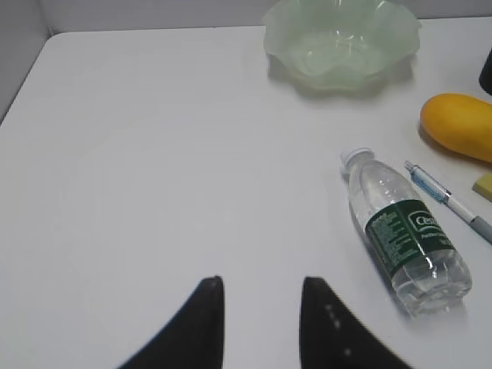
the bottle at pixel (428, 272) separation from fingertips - 0.260 m
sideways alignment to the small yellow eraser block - right by 0.239 m
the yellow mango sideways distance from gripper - right by 0.221 m
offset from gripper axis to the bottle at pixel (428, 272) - right by 0.135 m, down by 0.107 m
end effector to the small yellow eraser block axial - 0.317 m
